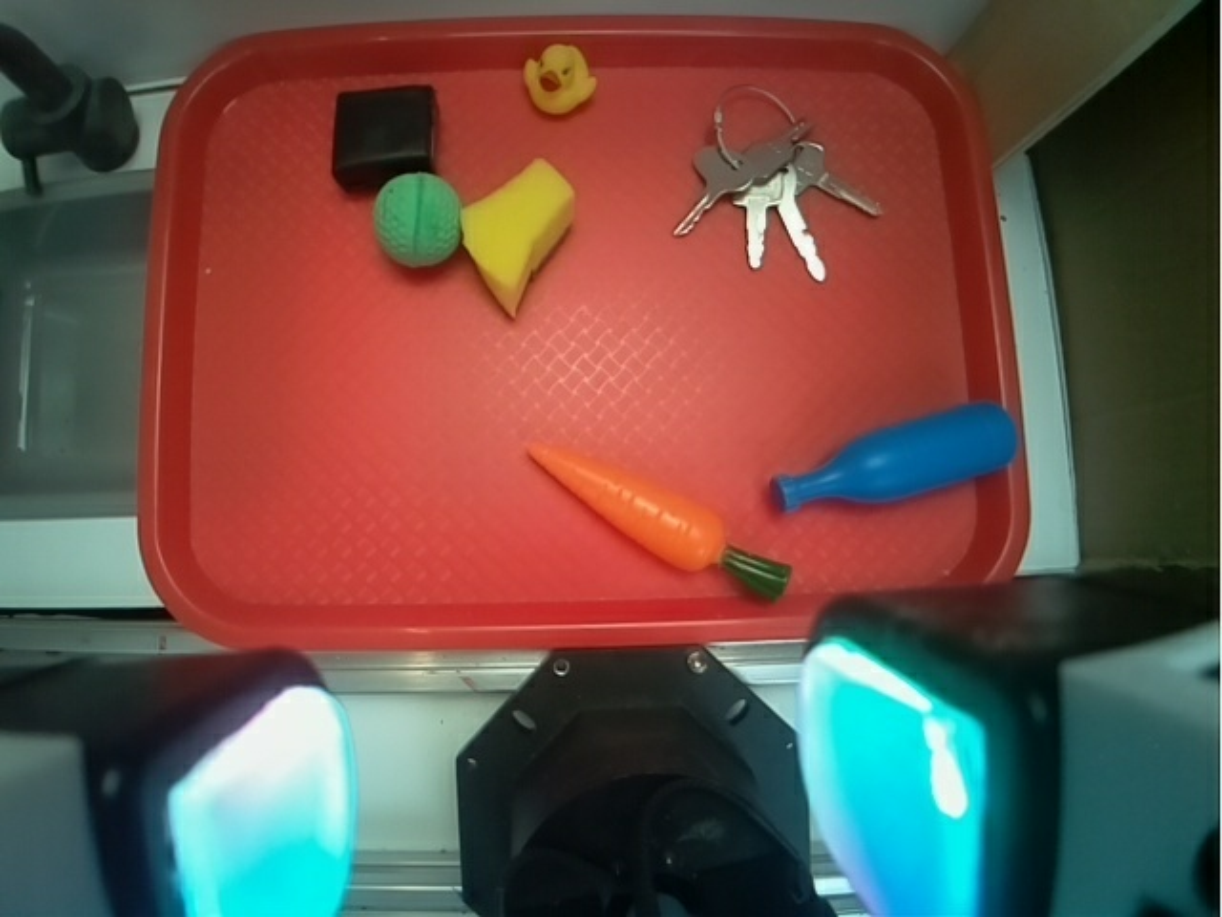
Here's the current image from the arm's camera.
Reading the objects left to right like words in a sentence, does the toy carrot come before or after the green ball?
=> after
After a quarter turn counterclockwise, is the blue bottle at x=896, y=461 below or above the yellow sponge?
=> above
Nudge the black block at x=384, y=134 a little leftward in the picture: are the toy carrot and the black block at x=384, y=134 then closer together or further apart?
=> further apart
